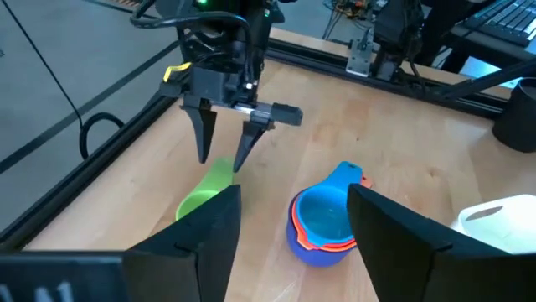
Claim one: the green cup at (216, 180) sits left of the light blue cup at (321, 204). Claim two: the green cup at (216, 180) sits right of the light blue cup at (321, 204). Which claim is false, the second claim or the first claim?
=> The second claim.
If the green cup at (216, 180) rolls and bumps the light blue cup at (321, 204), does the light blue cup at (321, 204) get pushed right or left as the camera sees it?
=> Right.
